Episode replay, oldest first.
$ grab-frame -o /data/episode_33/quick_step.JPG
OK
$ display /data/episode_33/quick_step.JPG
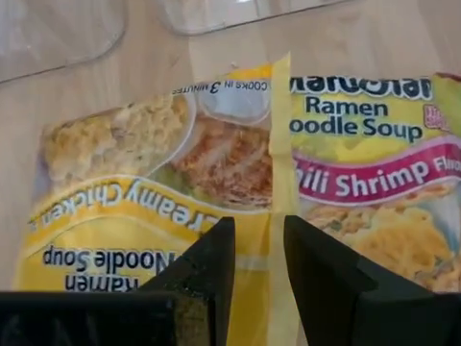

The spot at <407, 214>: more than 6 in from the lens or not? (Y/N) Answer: N
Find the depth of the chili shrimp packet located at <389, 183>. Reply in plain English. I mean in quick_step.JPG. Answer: The distance from the camera to the chili shrimp packet located at <389, 183> is 5.0 in.
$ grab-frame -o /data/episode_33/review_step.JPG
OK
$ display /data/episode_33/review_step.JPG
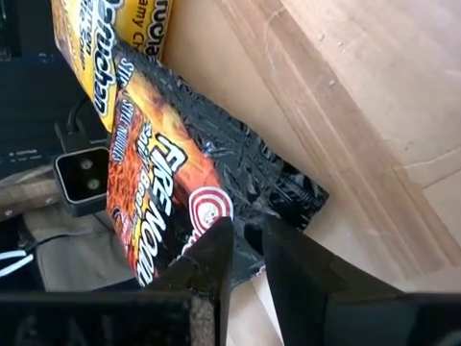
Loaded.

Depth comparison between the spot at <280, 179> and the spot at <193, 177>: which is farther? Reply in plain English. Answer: Comparing how far the spot at <280, 179> and the spot at <193, 177> are from the camera, the farther is the spot at <193, 177>.
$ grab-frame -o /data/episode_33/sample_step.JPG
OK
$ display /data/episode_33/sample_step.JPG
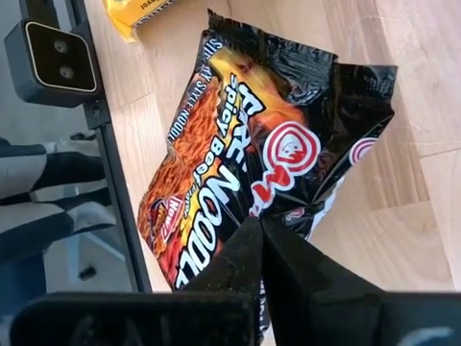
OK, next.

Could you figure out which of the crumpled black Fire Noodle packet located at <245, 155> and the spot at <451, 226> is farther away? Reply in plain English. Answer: Between the crumpled black Fire Noodle packet located at <245, 155> and the spot at <451, 226>, the one lying at greater depth is the spot at <451, 226>.
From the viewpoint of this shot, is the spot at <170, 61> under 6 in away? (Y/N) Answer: N
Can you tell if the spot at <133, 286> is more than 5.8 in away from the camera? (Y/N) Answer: Y
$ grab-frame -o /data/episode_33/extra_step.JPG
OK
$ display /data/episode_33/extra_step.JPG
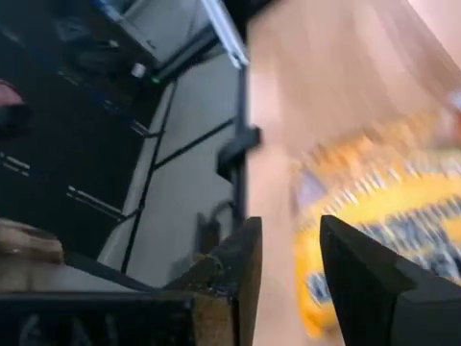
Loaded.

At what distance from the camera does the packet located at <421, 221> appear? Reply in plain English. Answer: The distance from the camera to the packet located at <421, 221> is 5.3 in.
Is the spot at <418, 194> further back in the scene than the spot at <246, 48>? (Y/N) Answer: N
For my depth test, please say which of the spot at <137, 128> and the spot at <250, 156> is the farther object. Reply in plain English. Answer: Between the spot at <250, 156> and the spot at <137, 128>, the one that lies farther from the camera is the spot at <137, 128>.
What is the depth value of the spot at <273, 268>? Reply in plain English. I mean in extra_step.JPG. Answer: The depth of the spot at <273, 268> is 8.6 in.
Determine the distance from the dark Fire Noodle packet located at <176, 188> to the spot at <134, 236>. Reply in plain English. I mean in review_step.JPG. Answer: Taking depth into account, the dark Fire Noodle packet located at <176, 188> and the spot at <134, 236> are 2.4 in apart.
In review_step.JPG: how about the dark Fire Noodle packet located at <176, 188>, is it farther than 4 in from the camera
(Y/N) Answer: Y
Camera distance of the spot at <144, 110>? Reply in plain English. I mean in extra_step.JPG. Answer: From the lens, the spot at <144, 110> is about 115.3 in away.
